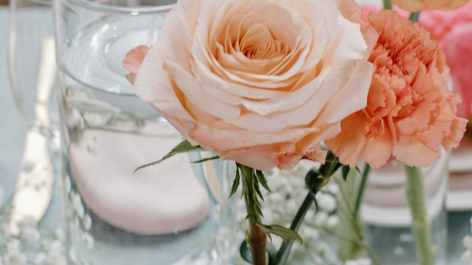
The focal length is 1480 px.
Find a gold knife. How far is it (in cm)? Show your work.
Pixel: (36, 151)
Edges: (16, 234), (51, 37)
Size in pixels = √((51 - 16)² + (234 - 37)²) = 200 px
True size ≈ 12.2 cm
Depth = focal length · true size / size in pixels = 1480 · 12.2 / 200 = 90.3 cm
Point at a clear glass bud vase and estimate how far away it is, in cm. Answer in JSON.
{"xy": [398, 231], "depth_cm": 84.8}
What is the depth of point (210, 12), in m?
0.59
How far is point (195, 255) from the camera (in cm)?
74.8
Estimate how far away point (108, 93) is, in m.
0.71
